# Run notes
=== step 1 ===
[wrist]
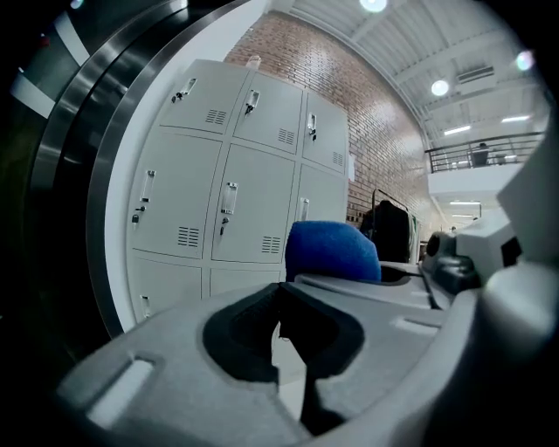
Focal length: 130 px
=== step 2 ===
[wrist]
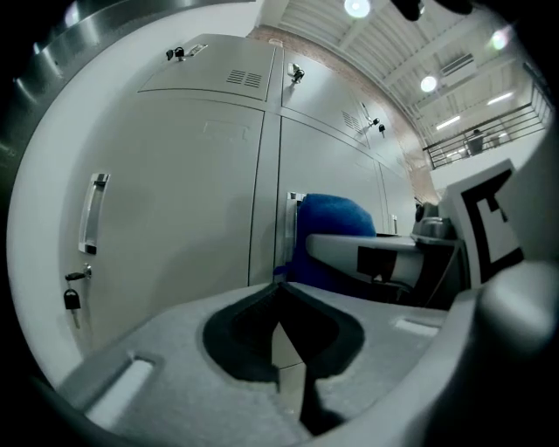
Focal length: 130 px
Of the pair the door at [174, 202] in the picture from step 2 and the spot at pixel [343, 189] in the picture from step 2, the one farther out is the spot at pixel [343, 189] in the picture from step 2.
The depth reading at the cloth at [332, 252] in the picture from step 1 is 10.1 cm.
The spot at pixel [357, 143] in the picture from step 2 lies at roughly 27.2 cm from the camera.
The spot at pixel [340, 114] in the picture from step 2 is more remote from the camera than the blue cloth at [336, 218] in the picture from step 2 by 14.7 cm.
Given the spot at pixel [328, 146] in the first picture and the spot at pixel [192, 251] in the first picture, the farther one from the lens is the spot at pixel [328, 146] in the first picture.
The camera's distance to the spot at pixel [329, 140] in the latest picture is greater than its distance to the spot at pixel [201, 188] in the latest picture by 9.2 cm.
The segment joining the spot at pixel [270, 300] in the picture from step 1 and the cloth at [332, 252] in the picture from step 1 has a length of 6.1 cm.
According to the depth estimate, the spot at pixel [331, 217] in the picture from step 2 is 12.7 cm from the camera.
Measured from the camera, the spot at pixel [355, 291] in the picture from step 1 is 6.4 cm away.
